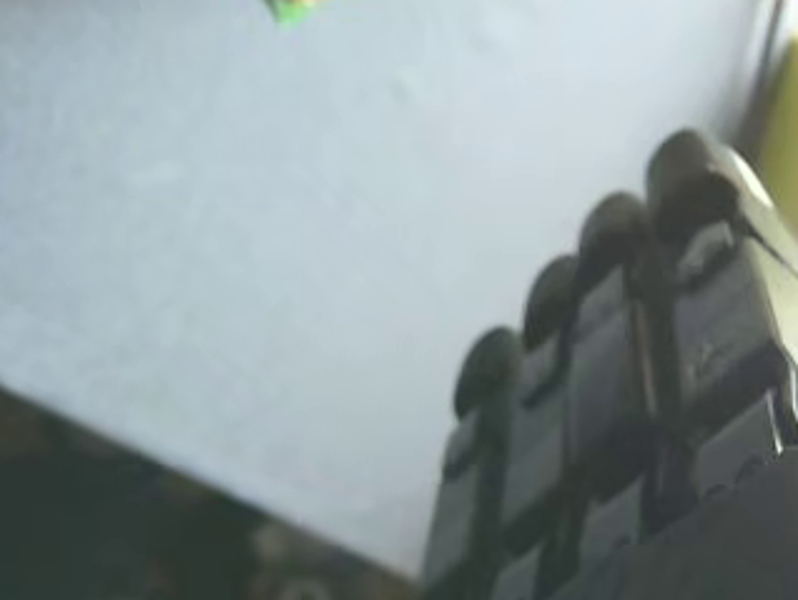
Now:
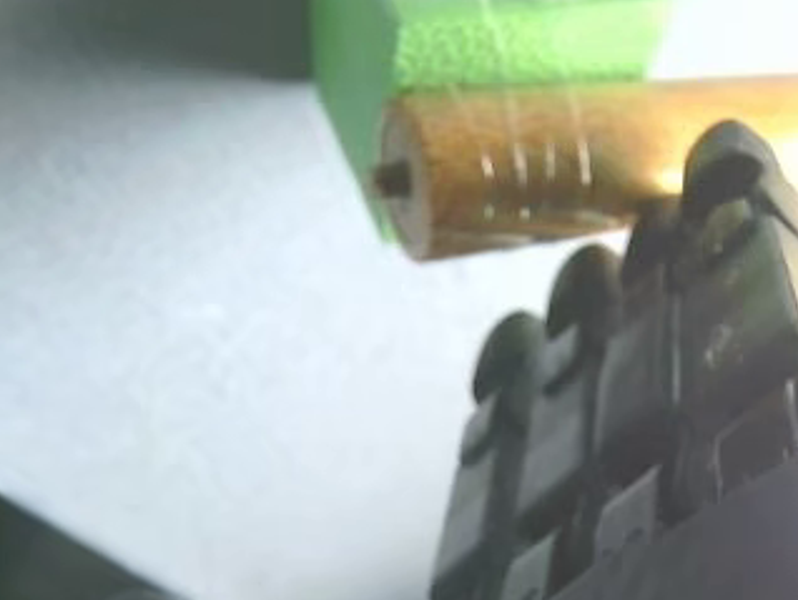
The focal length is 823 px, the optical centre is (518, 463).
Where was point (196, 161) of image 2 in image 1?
[107, 9]
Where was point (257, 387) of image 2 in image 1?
[231, 251]
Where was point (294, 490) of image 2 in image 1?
[298, 360]
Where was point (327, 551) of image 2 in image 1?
[347, 423]
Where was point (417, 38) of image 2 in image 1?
out of view
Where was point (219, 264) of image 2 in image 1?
[159, 120]
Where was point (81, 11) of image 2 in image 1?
out of view
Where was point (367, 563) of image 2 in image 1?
[390, 432]
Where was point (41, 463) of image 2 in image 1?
[50, 358]
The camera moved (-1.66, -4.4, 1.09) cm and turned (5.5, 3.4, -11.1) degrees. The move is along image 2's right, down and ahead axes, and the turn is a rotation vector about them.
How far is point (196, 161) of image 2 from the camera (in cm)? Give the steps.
Same point in image 1: (107, 9)
Lens distortion: small
Without the rotation = (107, 9) rotated by (-5.5, -3.4, 11.1) degrees = (154, 24)
Shift in y = 24 − 161 = -137 px
Pixels from centre = 24 − 463 = -439 px
Depth = (focal length × move down − pixels from centre × move ahead) ÷ shift = (823 × (-4.4) − (-439) × 1.09) ÷ (-137) = (-3621.2 − (-478.51)) ÷ (-137) = -3142.69 ÷ (-137) = 22.9 cm
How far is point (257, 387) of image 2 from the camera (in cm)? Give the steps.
Same point in image 1: (231, 251)
Lens distortion: small
Without the rotation = (231, 251) rotated by (-5.5, -3.4, 11.1) degrees = (222, 274)
Shift in y = 274 − 387 = -113 px
Pixels from centre = 274 − 463 = -189 px
Depth = (focal length × move down − pixels from centre × move ahead) ÷ shift = (823 × (-4.4) − (-189) × 1.09) ÷ (-113) = (-3621.2 − (-206.01)) ÷ (-113) = -3415.19 ÷ (-113) = 30.2 cm
